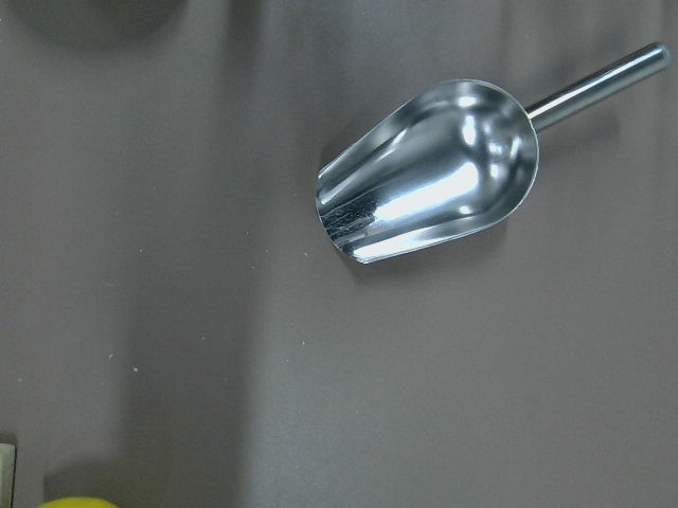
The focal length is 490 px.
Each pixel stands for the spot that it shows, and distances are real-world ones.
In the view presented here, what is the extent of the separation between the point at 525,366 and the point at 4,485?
0.367 m

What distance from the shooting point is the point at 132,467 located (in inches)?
13.40

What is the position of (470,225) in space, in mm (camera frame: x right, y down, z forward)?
(84, -17, 317)

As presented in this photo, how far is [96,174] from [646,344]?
1.339ft

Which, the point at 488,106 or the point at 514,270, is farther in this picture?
the point at 514,270

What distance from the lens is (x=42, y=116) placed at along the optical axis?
0.338 m

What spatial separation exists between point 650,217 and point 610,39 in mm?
131

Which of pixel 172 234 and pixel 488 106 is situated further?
pixel 172 234

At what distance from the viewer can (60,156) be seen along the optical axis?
33.8cm

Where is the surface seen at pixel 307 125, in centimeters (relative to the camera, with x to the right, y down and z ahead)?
(-2.3, -8.9, 34.4)

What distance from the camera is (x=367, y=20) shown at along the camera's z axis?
0.345m

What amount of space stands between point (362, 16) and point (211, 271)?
0.209 m

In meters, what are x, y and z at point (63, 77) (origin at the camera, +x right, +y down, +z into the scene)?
(-0.192, -0.121, 0.338)

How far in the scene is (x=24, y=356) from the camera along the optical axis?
1.108ft

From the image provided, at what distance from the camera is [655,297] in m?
0.353

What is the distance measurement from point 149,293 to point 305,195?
12.8cm

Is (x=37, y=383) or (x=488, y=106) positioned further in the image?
(x=37, y=383)

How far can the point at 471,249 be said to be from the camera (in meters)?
0.348

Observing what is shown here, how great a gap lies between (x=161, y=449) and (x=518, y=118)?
326mm

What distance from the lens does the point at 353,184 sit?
32.6 cm

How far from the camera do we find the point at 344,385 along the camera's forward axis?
0.345 metres
